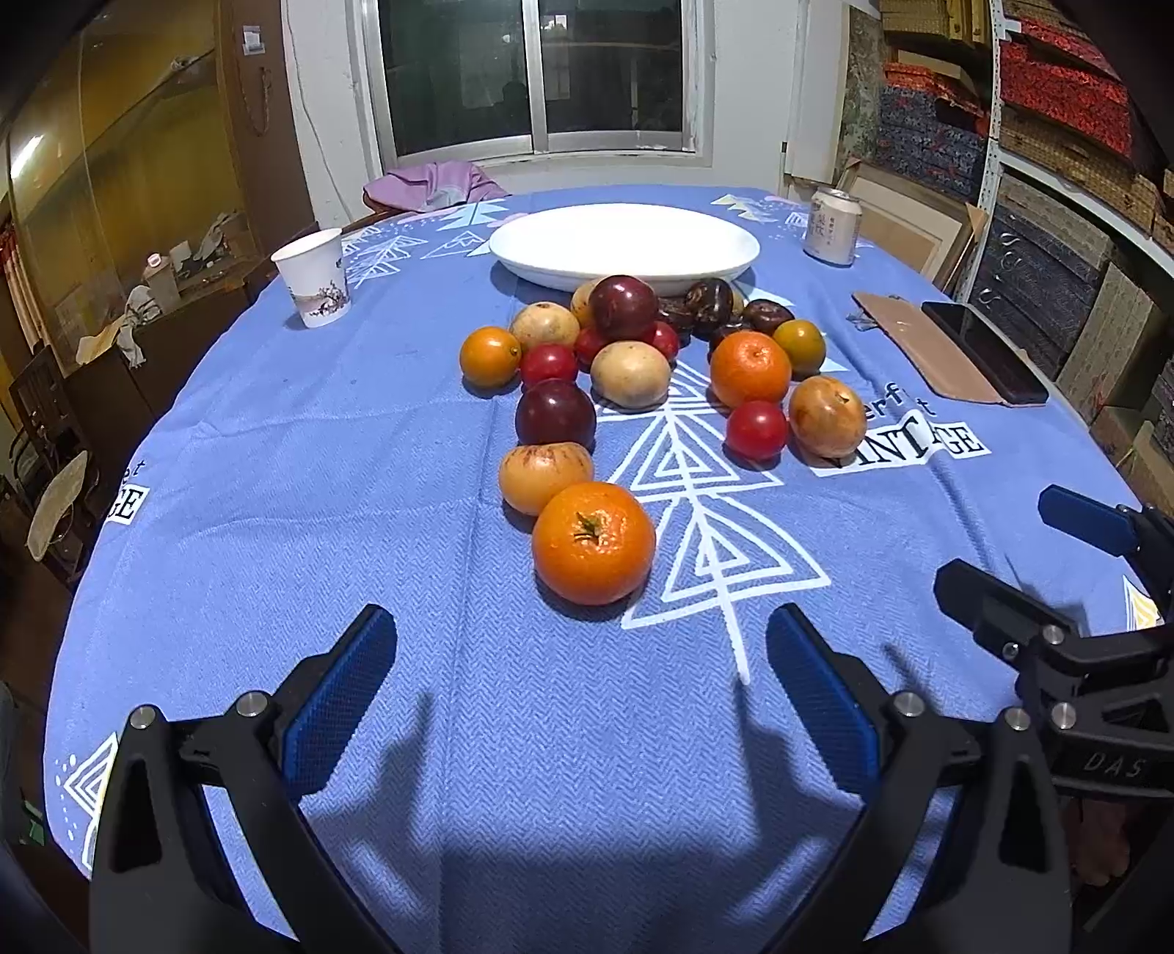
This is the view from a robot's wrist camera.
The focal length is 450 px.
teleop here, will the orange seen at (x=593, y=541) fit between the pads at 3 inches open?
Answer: Yes
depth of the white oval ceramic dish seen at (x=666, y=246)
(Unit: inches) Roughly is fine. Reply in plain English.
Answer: Looking through the camera, the white oval ceramic dish seen at (x=666, y=246) is about 17 inches away.
